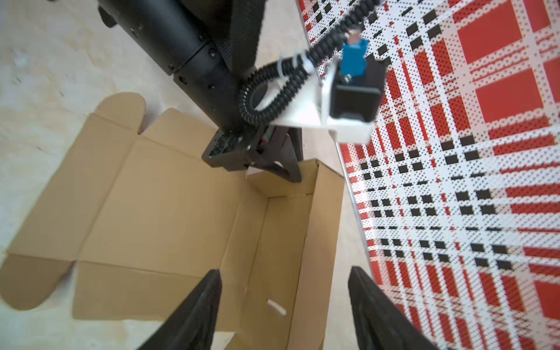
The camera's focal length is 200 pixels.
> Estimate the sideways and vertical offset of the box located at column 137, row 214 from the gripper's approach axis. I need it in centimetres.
17.5 centimetres left, 6.4 centimetres down
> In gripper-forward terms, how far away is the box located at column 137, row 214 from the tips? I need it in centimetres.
13.0 centimetres
